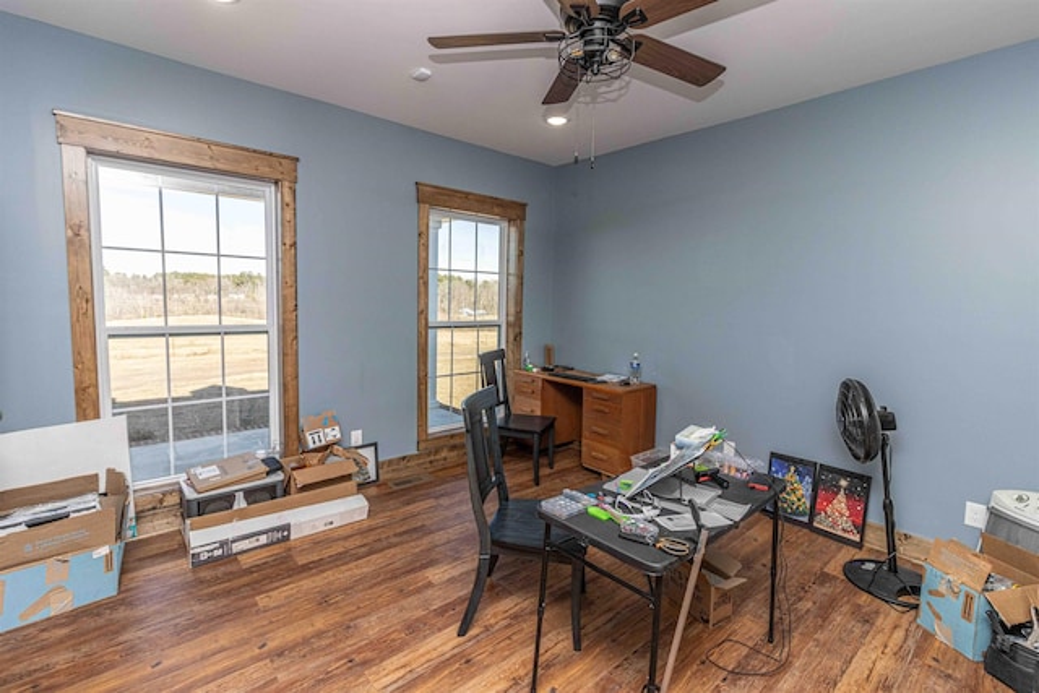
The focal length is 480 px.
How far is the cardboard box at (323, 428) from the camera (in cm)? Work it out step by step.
Edge pixels: (300, 436), (340, 425)
Actual size ≈ 29.0 cm
Apparent size = √((340 - 300)² + (436 - 425)²) = 41 px
Depth = focal length · actual size / apparent size = 480 · 29.0 / 41 = 339.5 cm
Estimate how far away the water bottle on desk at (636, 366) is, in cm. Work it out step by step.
Edge pixels: (635, 352), (635, 384)
Actual size ≈ 27.8 cm
Apparent size = 384 - 352 = 32 px
Depth = focal length · actual size / apparent size = 480 · 27.8 / 32 = 417.0 cm
